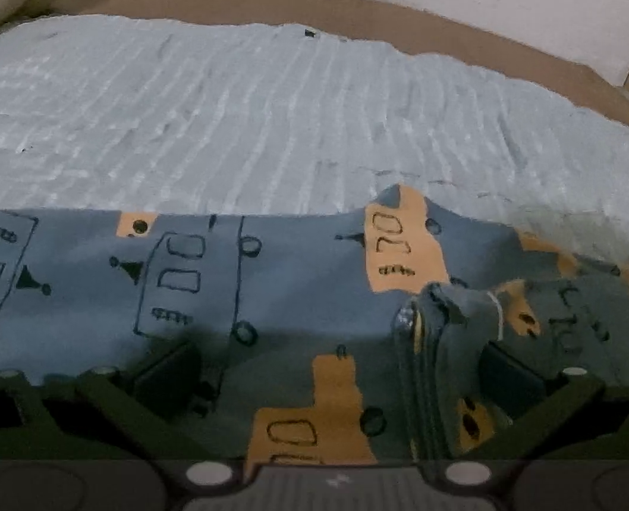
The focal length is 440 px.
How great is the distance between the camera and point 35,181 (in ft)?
0.723

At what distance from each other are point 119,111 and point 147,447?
288mm

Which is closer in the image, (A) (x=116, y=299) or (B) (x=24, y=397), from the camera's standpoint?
(B) (x=24, y=397)

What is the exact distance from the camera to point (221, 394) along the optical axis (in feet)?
0.459

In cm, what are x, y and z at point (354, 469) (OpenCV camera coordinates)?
(0.6, 3.2, 6.1)

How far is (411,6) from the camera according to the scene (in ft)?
3.696

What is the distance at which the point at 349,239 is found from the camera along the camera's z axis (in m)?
0.205

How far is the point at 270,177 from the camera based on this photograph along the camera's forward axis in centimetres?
25.4

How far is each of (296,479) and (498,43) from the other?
1223 millimetres

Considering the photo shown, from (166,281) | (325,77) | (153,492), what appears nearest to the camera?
(153,492)

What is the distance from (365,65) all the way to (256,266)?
1.077ft

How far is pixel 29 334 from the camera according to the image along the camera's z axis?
0.416 ft

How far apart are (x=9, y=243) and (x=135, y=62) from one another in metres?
0.276

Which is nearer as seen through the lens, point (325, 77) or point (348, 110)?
point (348, 110)

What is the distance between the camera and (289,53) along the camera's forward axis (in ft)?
1.359

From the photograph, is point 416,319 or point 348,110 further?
point 348,110

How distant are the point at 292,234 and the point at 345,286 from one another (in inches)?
1.38

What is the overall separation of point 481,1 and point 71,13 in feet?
3.578

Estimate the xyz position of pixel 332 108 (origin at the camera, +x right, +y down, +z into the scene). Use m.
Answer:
(0.014, -0.117, 0.338)

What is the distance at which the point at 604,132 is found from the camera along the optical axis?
43.0cm

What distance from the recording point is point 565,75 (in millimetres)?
914

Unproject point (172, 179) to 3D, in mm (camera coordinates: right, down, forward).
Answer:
(-81, -43, 240)

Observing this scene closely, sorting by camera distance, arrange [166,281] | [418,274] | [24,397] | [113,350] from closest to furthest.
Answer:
[24,397]
[113,350]
[166,281]
[418,274]
